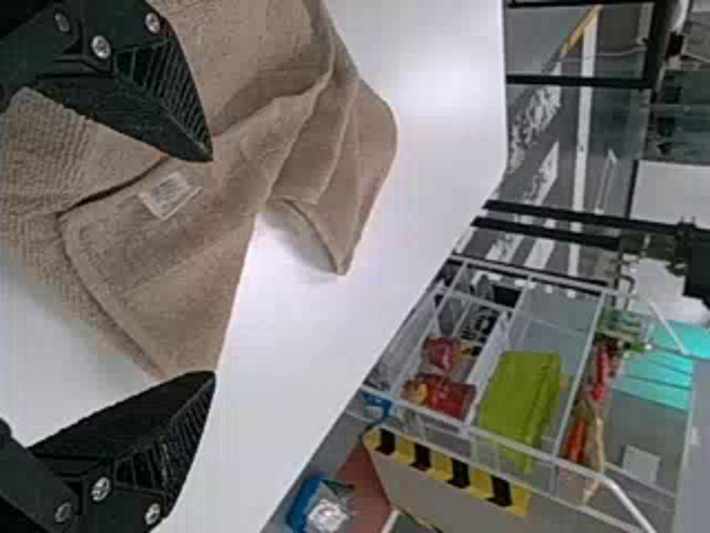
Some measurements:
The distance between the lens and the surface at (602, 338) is 1.62 m.
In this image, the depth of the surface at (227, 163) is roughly 0.32 m.
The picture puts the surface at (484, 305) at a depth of 2.12 m.
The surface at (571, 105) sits 4.47 m from the camera.
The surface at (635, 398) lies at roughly 2.11 m from the camera.
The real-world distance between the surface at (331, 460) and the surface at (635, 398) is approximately 1.41 m.
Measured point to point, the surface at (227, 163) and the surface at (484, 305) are 1.93 m apart.
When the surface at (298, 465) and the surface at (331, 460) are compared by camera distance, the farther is the surface at (331, 460).
